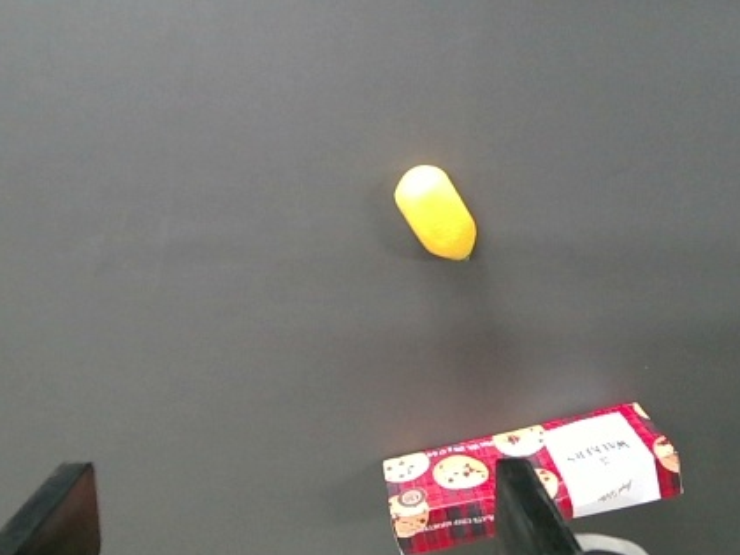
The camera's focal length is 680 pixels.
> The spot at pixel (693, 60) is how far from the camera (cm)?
56.1 cm
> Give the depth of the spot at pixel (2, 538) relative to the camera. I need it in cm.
11.1 cm
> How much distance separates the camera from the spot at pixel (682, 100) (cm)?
56.9 cm
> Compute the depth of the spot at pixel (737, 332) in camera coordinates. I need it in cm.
62.2 cm
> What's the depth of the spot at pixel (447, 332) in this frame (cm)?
61.0 cm
